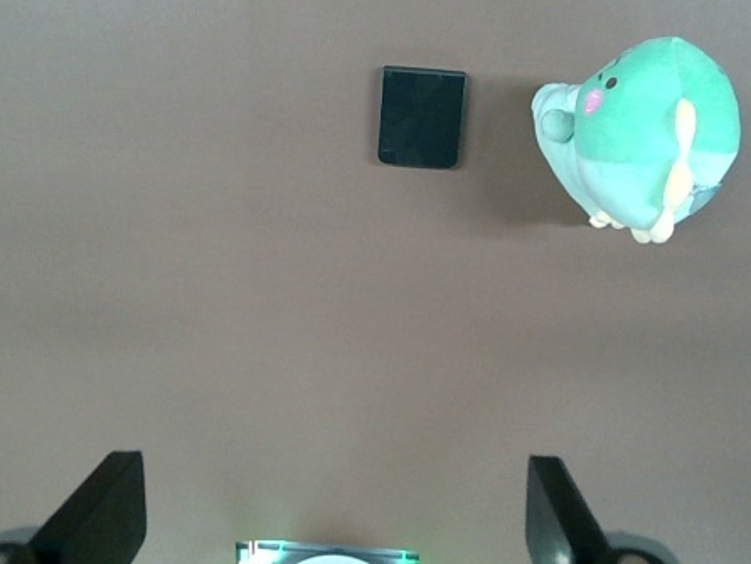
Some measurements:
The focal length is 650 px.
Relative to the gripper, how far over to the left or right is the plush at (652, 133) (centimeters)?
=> Close to 17.9 centimeters to the right.
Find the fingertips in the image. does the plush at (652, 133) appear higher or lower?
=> In the image, the plush at (652, 133) appears higher than the fingertips.
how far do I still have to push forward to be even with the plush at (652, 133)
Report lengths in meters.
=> About 0.249 meters, forward only.
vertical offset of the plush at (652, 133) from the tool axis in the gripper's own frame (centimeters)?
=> It's 9.4 centimeters up.
